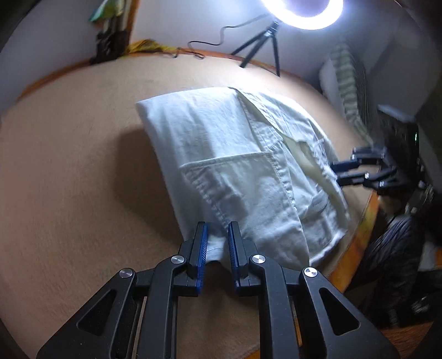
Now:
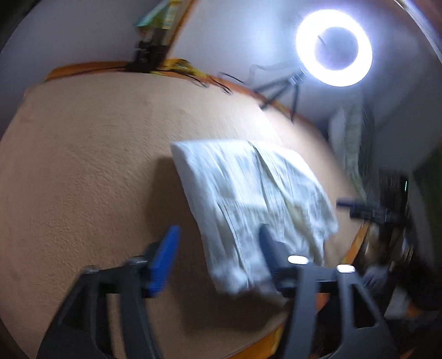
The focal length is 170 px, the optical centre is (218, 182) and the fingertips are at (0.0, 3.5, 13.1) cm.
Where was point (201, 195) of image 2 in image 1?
[166, 154]
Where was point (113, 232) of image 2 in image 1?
[79, 215]
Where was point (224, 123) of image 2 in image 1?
[199, 83]
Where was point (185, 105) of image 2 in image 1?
[153, 75]
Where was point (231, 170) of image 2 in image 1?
[208, 118]
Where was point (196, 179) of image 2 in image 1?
[159, 136]
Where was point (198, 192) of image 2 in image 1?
[163, 150]
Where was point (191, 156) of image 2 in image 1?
[153, 109]
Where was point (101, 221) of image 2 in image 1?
[67, 206]
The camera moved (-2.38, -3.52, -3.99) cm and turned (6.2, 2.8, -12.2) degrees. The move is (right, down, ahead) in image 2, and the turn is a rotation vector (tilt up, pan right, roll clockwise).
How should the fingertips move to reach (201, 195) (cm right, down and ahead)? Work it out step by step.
Same point in image 1: (166, 154)
Lens distortion: small
Without the rotation = (166, 154) rotated by (-6.2, -2.8, 12.2) degrees = (163, 161)
Disparity in x = 163 - 201 = -38 px
Pixels from centre = 163 - 218 = -55 px
Depth = (focal length * move right - pixels from centre * move ahead) / disparity = (170 * (-2.38) - (-55) * (-3.99)) / (-38) = (-404.6 - 219.45) / (-38) = -624.05 / (-38) = 16.4 cm
Right of the camera = (x - centre x) * depth / focal length = (201 - 218) * 16.4 / 170 = -1.6 cm
Down from the camera = (y - centre y) * depth / focal length = (195 - 182) * 16.4 / 170 = 1.3 cm
Offset = (right, down, depth) - fingertips = (-1.6, 1.3, 16.4) - (0.0, 3.5, 13.1) = (-1.6, -2.2, 3.3) cm
Between the fingers? no
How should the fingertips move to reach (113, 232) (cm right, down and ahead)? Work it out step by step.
Same point in image 1: (79, 215)
Lens distortion: too large to triangulate
Depth ~ 13.7 cm
Right of the camera ~ -10.1 cm
Down from the camera ~ 4.8 cm
Offset = (right, down, depth) - fingertips = (-10.1, 4.8, 13.7) - (0.0, 3.5, 13.1) = (-10.1, 1.3, 0.6) cm
Between the fingers? no
